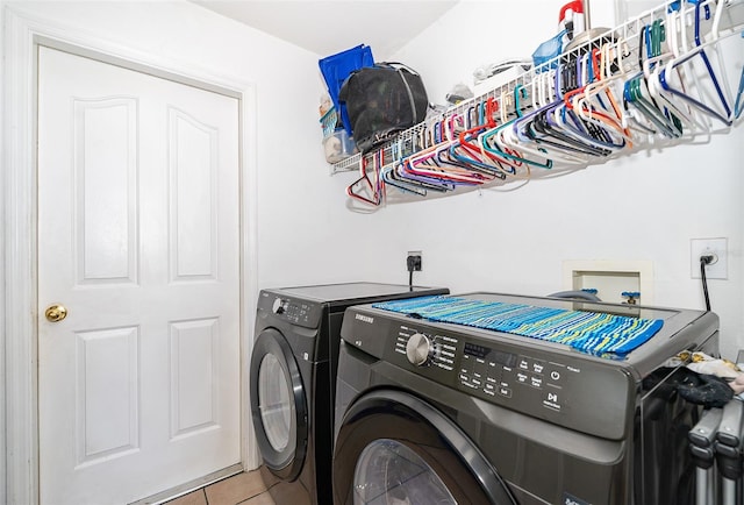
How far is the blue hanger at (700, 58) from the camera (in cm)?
72.0
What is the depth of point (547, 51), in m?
1.107
